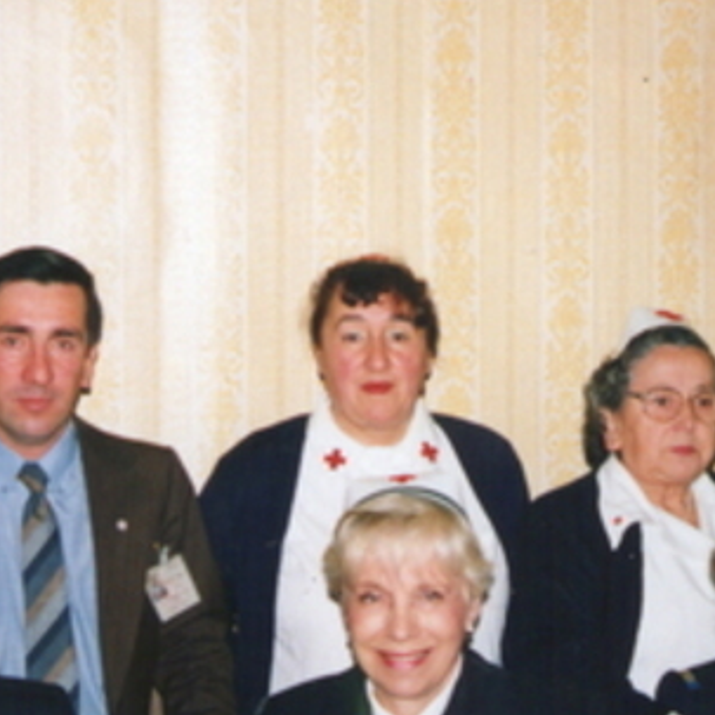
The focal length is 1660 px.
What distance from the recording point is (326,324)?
3446 mm

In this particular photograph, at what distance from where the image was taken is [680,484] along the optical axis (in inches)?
136

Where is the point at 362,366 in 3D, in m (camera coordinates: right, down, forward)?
(0.01, 0.02, 3.39)

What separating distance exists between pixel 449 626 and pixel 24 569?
102 centimetres

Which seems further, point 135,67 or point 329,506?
point 135,67

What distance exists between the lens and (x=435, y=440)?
3.52 m

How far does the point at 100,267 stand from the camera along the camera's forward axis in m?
4.03

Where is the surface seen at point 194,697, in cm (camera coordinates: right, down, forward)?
(-31, 65, 320)

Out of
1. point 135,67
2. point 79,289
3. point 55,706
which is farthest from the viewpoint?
point 135,67

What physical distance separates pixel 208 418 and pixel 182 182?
58 centimetres

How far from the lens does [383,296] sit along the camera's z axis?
3.40m

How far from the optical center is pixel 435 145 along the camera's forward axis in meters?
4.22

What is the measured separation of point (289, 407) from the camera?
13.6ft

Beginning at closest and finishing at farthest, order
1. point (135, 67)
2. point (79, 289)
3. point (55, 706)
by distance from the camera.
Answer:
point (55, 706) → point (79, 289) → point (135, 67)

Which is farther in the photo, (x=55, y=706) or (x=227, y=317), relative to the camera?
(x=227, y=317)

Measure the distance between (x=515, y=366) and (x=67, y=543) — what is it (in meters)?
1.49

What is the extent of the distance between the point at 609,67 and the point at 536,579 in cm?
157

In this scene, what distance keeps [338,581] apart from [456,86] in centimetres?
198

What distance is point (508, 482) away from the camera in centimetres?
359

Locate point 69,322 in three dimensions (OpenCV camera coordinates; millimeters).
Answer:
(-556, -68, 3232)

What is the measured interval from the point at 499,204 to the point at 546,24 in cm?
48

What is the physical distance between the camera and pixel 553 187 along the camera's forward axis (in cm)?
431

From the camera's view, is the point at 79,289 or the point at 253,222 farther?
the point at 253,222
